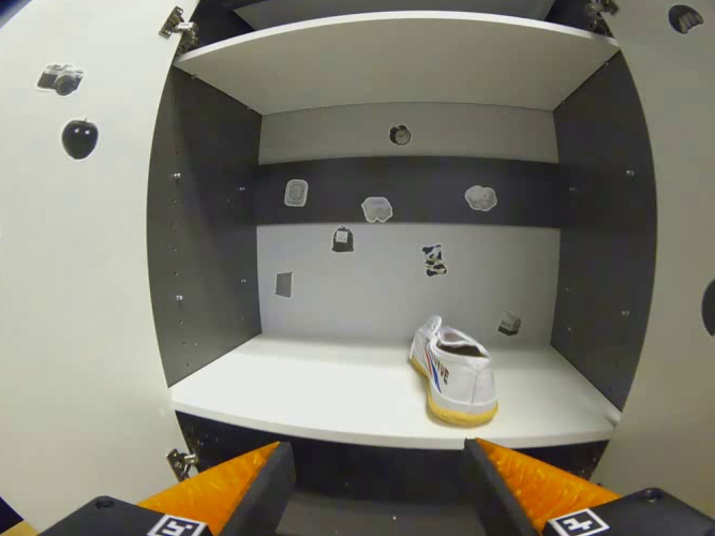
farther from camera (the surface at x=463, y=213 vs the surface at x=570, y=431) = The surface at x=463, y=213.
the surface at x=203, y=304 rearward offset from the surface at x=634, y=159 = 17 centimetres.
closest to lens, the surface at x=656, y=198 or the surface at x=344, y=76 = The surface at x=656, y=198.
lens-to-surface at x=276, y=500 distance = 10 centimetres.
